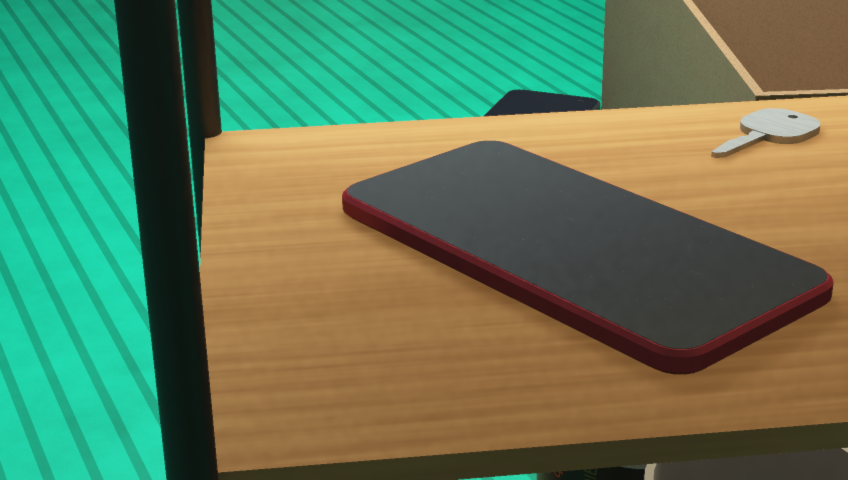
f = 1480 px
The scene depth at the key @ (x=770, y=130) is 0.577 m.
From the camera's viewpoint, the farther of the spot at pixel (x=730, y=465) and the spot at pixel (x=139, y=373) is the spot at pixel (x=139, y=373).
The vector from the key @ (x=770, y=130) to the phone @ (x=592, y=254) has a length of 0.143 m.
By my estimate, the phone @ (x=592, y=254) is 0.469 m from the camera.
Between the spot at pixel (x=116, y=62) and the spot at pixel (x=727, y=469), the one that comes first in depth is the spot at pixel (x=727, y=469).
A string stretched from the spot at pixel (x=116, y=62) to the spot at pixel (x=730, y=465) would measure 0.867 m.
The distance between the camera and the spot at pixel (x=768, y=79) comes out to 1.106 m.
